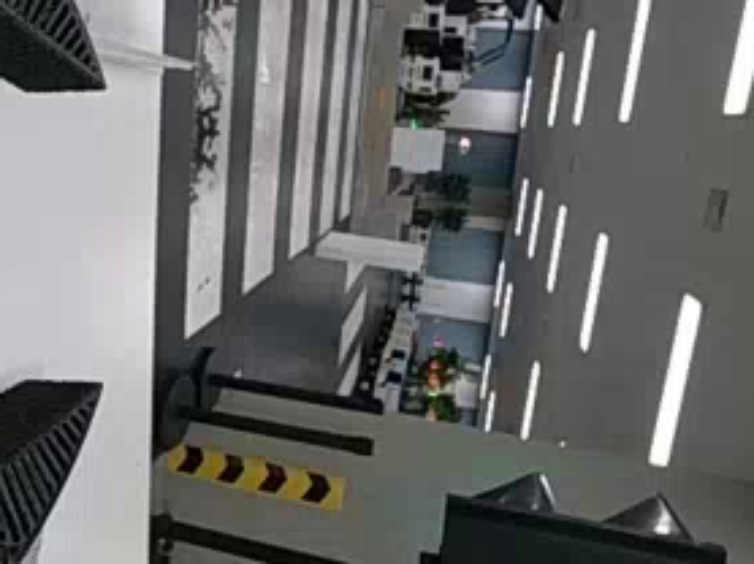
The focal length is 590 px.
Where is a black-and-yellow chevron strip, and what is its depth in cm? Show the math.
Location: (250, 475)
Edges: (169, 456), (343, 496)
Span in the image = sqrt((343 - 169)^2 + (496 - 456)^2) = 179 px
Physical span: about 77.3 cm
Depth = focal length * physical span / span in the image = 590 * 77.3 / 179 = 254.8 cm
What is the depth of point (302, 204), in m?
4.394
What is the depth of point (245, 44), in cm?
286.7
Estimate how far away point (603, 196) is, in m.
6.311
